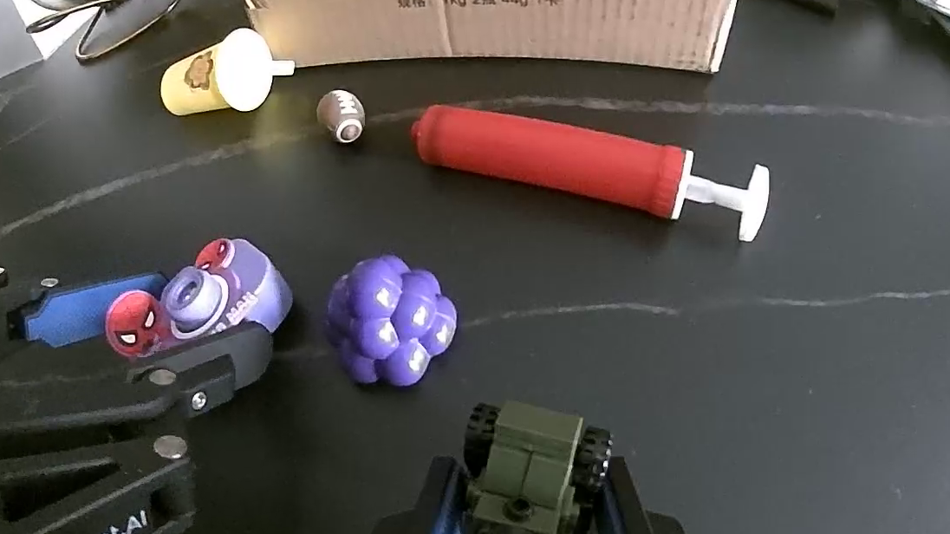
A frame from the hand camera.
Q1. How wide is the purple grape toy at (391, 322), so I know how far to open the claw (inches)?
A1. approx. 1.5 inches

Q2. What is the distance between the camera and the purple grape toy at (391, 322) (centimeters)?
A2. approx. 14.4 centimeters

